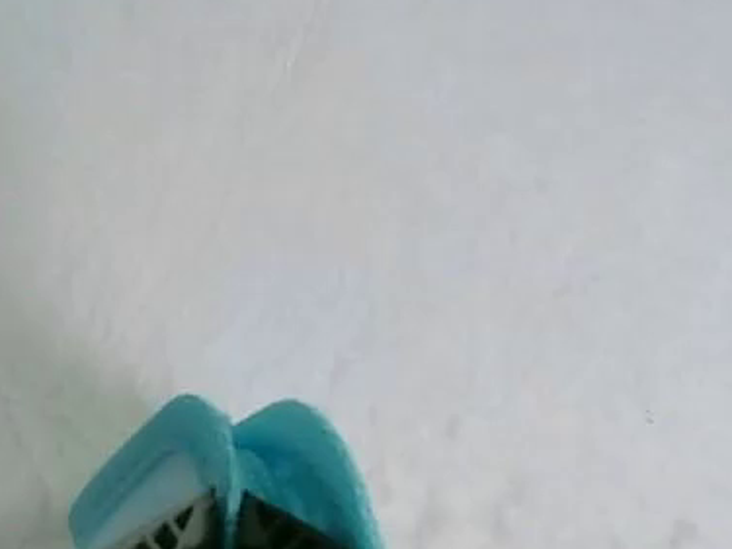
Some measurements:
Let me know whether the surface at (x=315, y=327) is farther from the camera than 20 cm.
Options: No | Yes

Yes

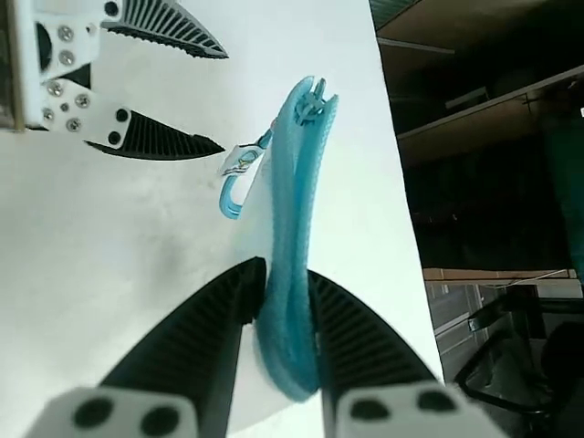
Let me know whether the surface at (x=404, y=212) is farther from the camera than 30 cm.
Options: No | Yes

Yes

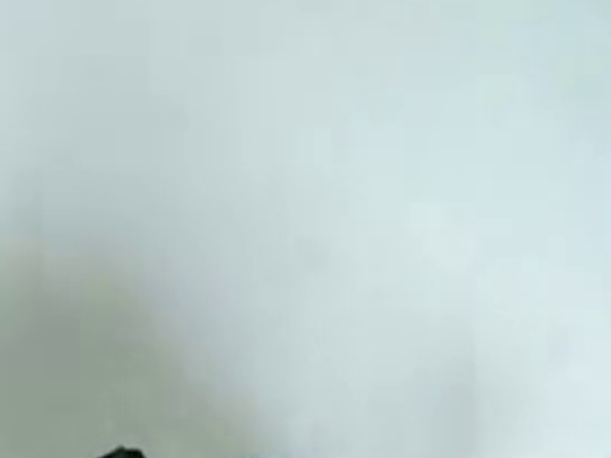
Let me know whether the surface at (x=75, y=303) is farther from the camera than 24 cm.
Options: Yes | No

Yes

